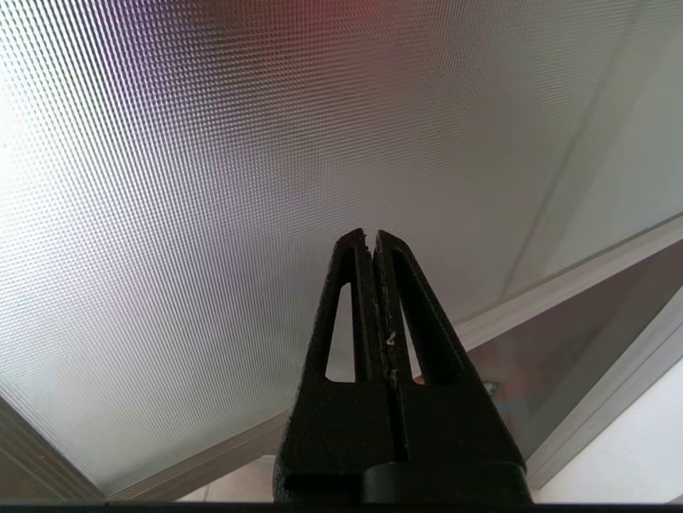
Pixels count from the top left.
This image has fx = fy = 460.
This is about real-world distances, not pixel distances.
[request] What is the direct line distance between point (573,432) and point (556,464)? Reply in plain English.
[reply] The Euclidean distance from point (573,432) to point (556,464) measures 0.136 m.
[request] Compute the depth of point (573,432) in camera coordinates. Reply in plain English.
[reply] The distance from the camera to point (573,432) is 0.744 m.
[request] How far from the camera would you say point (679,333) is? Reply in plain English.
[reply] From the lens, point (679,333) is about 0.550 m away.
[request] Please tell me the depth of point (556,464) as seen from the camera. Reply in plain English.
[reply] In camera coordinates, point (556,464) has a depth of 0.839 m.
